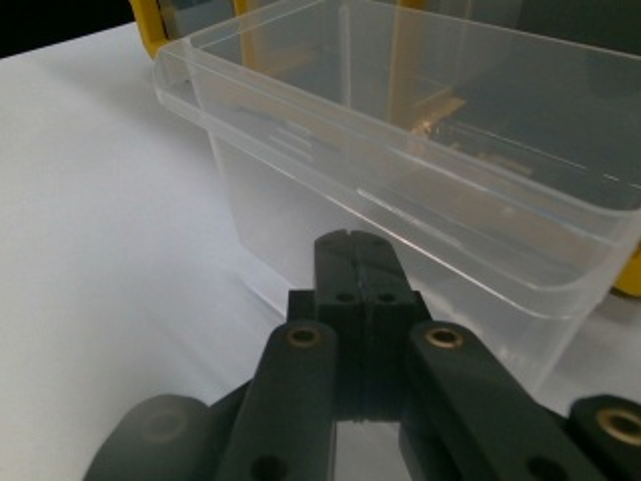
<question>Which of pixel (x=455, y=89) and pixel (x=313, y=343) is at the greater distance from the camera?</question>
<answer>Pixel (x=455, y=89).</answer>
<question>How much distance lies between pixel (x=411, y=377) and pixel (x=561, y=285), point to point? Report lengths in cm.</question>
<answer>2.6 centimeters.</answer>
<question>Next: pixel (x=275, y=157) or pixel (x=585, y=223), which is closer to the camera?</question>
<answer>Pixel (x=585, y=223).</answer>
